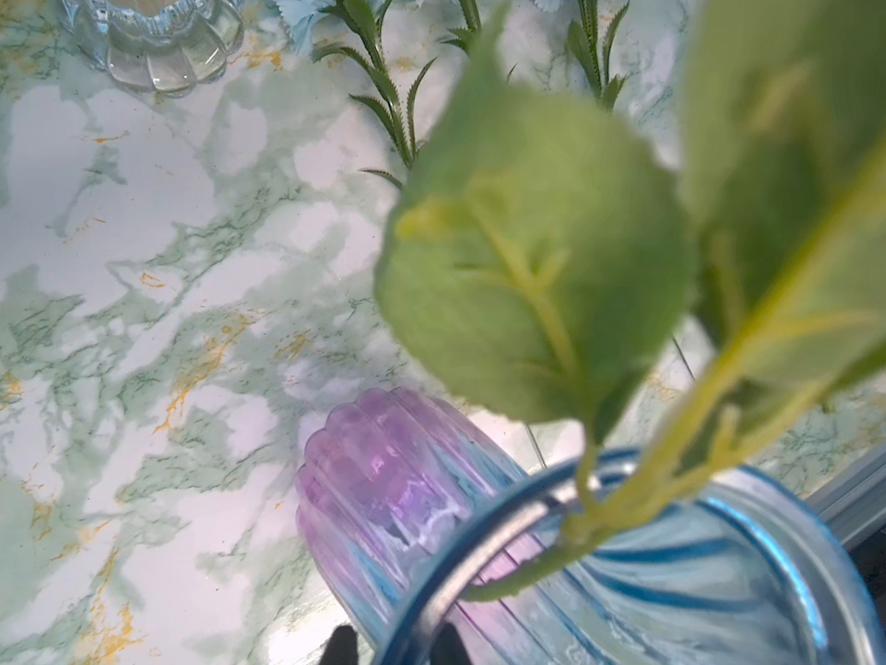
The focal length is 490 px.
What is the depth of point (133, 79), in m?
0.259
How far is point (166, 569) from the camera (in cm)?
26.9
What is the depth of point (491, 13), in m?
0.282
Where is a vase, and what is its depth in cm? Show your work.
Position in the image: (151, 18)
Opposite edges: (62, 25), (241, 25)
Span in pixels = 241 - 62 = 179 px
Actual span ≈ 8.9 cm
Depth = focal length · actual span / span in pixels = 490 · 8.9 / 179 = 24.4 cm
